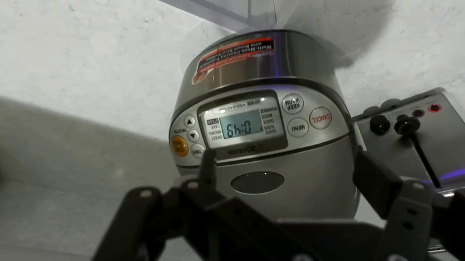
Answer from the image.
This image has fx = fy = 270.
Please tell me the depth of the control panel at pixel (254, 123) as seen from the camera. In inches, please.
About 10.5 inches.

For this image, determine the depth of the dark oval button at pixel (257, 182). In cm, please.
28.8 centimetres or so.

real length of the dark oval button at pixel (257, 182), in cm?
close to 5.7 centimetres

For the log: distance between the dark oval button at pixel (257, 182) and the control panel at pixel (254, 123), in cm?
6.7 centimetres or so.

